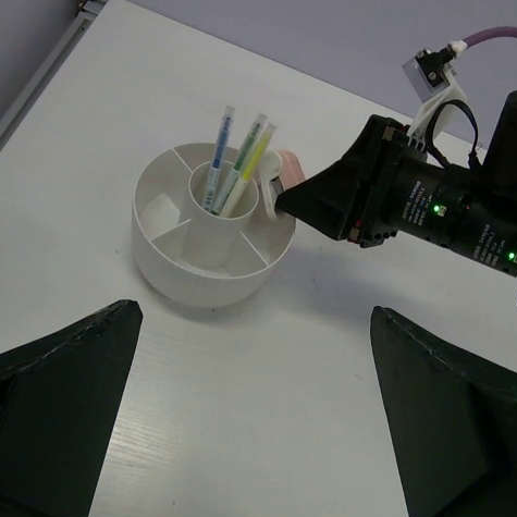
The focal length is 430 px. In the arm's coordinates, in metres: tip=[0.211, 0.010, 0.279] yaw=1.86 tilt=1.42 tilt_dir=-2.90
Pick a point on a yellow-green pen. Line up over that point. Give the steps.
Yellow-green pen: pixel (266, 136)
Spot straight below the gripper: (164, 432)
Gap right in the image ≈ 0.037 m
Gap up in the image ≈ 0.213 m
Image right, in the arm's axes = (cos(yaw), sin(yaw)) = (cos(1.86), sin(1.86)) = (-0.285, 0.958)
Image up, in the arm's axes = (-sin(yaw), cos(yaw)) = (-0.958, -0.285)
Move = gap right · image right + gap up · image up = 0.037 · (-0.285, 0.958) + 0.213 · (-0.958, -0.285) = (-0.215, -0.025) m
New position = tip + move = (0.211, 0.010) + (-0.215, -0.025) = (-0.004, -0.015) m
Length of the move = √((-0.215)² + (-0.025)²) = 0.216 m
Already lined up (within 0.02 m)? 0.216 ≥ 0.02, so no
